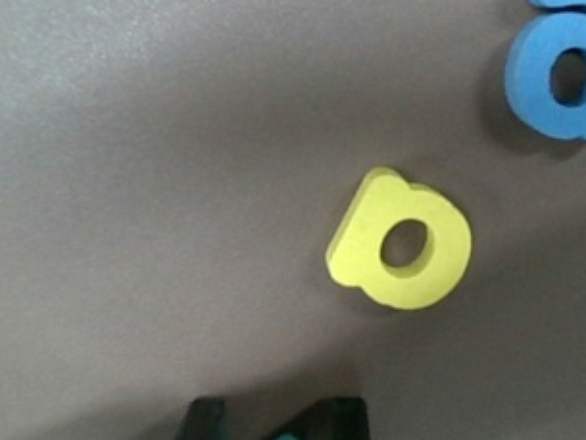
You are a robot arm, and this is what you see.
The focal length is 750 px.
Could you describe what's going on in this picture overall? A plain grayish-brown surface is seen from a camera near a gripper, with a yellow letter-shaped piece lying to the right of center. Part of a blue piece with a round hole is cut off at the upper right corner. Two dark gripper tips show at the bottom edge, and soft shadows fall across the surface.
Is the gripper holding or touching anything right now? No, the gripper doesn't appear to be holding or touching anything.
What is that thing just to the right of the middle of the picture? It's a yellow toy letter that looks like a lower-case "a".
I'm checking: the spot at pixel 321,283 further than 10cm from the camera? Yes.
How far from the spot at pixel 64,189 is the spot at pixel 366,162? 6.1cm.
